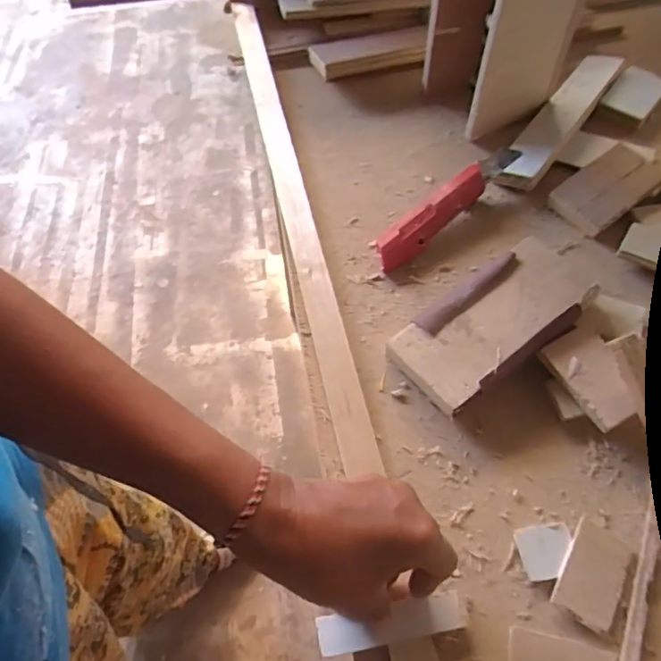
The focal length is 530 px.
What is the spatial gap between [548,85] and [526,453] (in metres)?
0.354

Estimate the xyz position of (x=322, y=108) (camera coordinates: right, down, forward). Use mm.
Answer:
(-9, -229, 553)

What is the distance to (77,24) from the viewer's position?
86.10 inches

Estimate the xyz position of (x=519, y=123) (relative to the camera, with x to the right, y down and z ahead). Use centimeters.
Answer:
(18.7, -20.5, 53.0)

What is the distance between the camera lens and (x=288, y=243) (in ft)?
1.499

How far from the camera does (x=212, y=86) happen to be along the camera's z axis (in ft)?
6.168

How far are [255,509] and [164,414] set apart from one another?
0.059 m

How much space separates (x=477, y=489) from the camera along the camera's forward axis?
1.141ft

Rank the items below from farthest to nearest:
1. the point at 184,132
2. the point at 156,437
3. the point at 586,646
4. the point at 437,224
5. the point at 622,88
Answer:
the point at 184,132 → the point at 622,88 → the point at 437,224 → the point at 586,646 → the point at 156,437

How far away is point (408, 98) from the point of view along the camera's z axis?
57.4 cm

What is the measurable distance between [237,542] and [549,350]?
256 mm

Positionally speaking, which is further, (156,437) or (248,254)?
(248,254)

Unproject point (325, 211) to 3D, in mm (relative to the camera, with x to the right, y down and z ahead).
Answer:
(-4, -108, 485)

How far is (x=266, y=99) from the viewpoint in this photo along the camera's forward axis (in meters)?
0.553

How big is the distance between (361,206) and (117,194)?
4.676 ft

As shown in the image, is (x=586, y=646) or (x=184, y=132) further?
(x=184, y=132)

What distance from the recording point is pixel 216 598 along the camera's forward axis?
1.048 meters

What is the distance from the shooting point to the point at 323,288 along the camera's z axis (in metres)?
0.429

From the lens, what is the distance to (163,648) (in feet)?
3.327

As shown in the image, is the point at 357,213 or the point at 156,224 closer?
the point at 357,213

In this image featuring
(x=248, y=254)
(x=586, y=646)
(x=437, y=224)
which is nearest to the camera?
(x=586, y=646)

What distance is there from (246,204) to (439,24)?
3.966 feet

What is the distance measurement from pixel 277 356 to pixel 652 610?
3.583 ft
